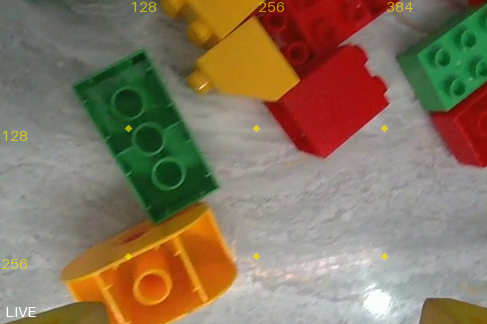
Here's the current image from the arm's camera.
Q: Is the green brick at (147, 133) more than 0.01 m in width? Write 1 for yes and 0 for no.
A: 1
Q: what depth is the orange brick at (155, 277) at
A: From the lens, the orange brick at (155, 277) is about 0.168 m away.
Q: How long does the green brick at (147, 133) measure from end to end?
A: A ruler laid along the green brick at (147, 133) would read about 0.063 m.
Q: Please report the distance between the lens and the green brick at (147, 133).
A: The z-distance from the camera to the green brick at (147, 133) is 0.179 m.
